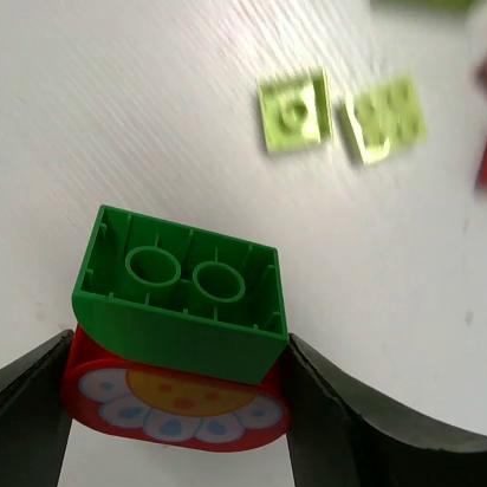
**Question:** Estimate the distance that separates the green brick at (382, 121) and the green lego at (171, 296). Roughly is fine.
**Answer:** approximately 17 centimetres

**Question:** I need the width of the green lego at (171, 296). Roughly is fine.
**Answer:** approximately 5 centimetres

**Question:** camera to the green lego at (171, 296) distance pls
Roughly is fine.
**Answer:** approximately 11 centimetres

